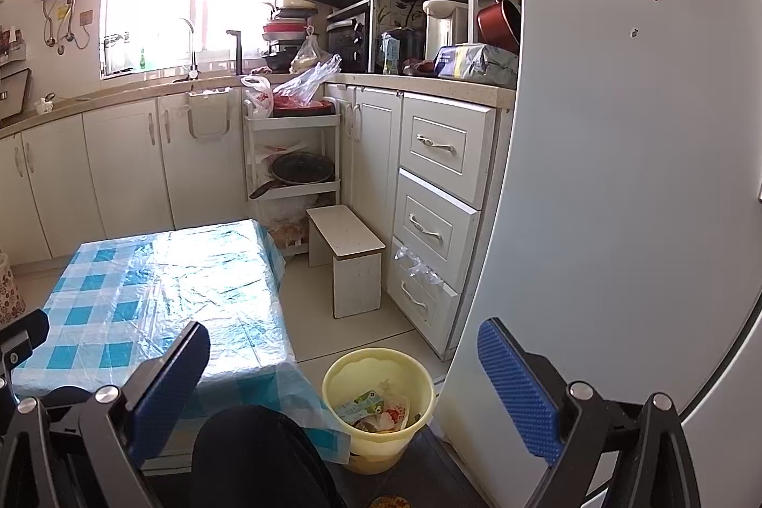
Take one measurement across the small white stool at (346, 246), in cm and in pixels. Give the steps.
True size ≈ 42.8 cm
Endpoints: (345, 205), (349, 315)
Size in pixels = √((349 - 345)² + (315 - 205)²) = 110 px
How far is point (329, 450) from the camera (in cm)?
45.2
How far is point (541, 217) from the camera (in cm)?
37.2
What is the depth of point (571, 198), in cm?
32.6
